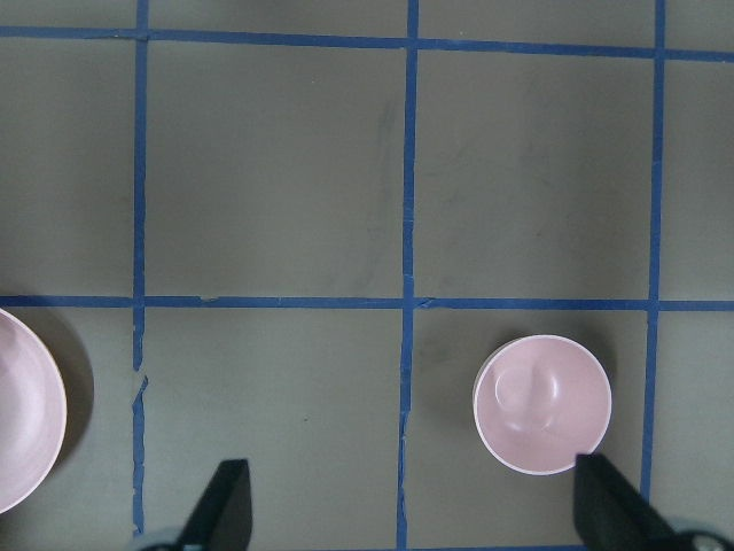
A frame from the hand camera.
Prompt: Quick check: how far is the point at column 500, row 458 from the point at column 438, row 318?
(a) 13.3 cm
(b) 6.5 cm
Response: a

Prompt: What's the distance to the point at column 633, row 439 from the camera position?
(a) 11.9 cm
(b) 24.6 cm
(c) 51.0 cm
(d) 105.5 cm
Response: c

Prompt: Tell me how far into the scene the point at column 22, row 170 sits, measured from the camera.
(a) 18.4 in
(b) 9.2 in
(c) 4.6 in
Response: a

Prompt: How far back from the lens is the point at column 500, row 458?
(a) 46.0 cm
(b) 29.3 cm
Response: a

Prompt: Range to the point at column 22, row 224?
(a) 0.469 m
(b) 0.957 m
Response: a

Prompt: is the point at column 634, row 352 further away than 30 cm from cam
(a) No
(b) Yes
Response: b

